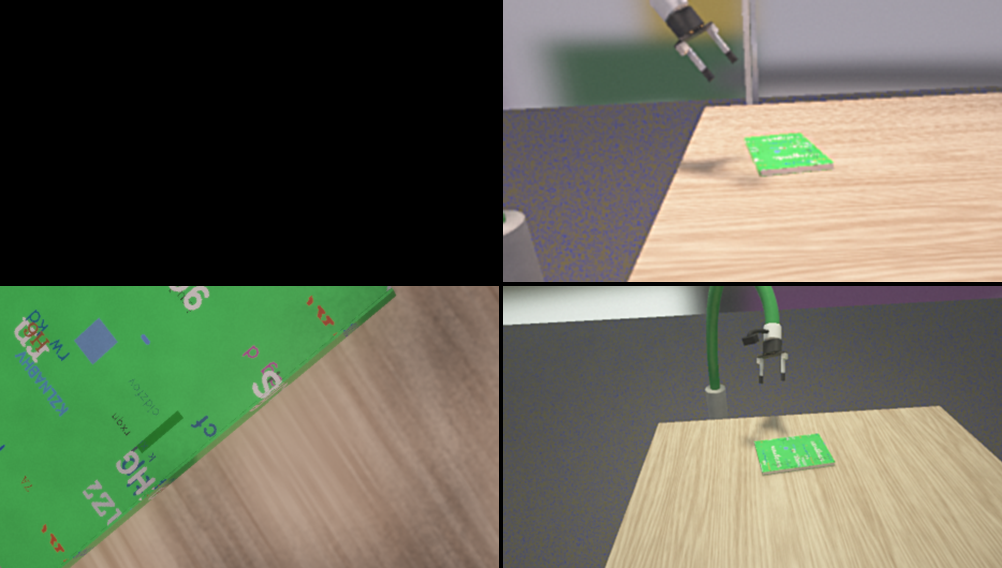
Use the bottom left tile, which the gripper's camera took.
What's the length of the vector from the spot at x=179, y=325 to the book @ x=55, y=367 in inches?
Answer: 2 inches
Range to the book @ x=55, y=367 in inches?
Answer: 13 inches
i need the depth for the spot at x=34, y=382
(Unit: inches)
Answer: 14 inches
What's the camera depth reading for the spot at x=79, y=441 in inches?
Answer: 13 inches
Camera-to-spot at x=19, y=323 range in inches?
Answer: 14 inches
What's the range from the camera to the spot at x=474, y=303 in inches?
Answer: 13 inches
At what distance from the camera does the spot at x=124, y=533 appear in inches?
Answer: 14 inches
